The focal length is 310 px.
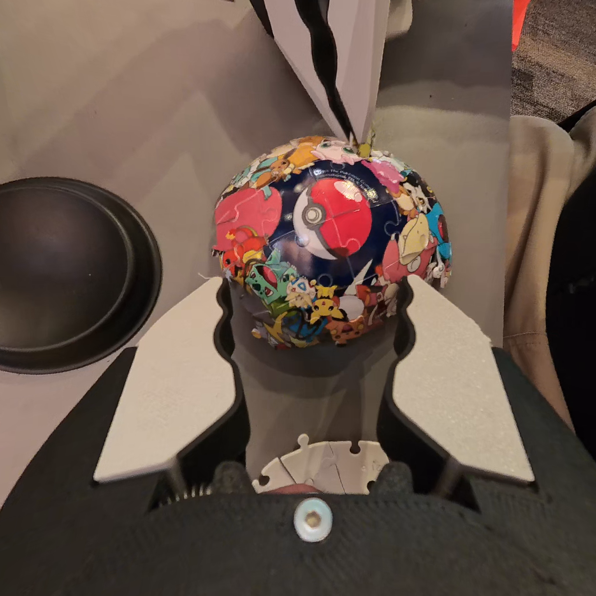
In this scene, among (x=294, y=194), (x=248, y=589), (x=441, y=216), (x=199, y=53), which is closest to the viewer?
(x=248, y=589)

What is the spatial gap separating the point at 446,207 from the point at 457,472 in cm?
18.1

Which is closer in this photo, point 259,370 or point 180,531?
point 180,531

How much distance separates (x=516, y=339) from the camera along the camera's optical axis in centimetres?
21.7

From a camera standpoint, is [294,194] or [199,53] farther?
[199,53]

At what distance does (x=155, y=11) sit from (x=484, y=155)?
0.22 m

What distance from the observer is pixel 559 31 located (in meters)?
1.27

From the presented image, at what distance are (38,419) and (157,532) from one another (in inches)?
5.16

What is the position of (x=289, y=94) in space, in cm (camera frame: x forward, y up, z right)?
(19.0, 12.3, -0.4)

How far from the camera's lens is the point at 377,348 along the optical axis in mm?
174

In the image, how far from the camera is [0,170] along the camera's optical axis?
0.15 m

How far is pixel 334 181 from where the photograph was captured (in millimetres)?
130

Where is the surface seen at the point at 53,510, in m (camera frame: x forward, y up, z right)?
(0.056, -0.036, -0.041)

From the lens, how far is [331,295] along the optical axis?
13.0cm

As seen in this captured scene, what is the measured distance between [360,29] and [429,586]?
17.4 centimetres

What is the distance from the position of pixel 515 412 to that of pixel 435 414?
0.02 metres

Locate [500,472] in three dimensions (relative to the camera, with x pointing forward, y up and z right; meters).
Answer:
(0.056, -0.033, 0.038)

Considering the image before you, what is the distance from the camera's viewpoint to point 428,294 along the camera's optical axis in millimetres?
108

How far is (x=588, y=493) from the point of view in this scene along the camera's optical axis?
0.05 metres

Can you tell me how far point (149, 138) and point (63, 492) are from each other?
16.7 cm

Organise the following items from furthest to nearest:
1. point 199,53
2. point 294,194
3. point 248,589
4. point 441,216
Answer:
1. point 199,53
2. point 441,216
3. point 294,194
4. point 248,589

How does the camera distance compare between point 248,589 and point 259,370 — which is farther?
point 259,370

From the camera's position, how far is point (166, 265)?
0.16 meters
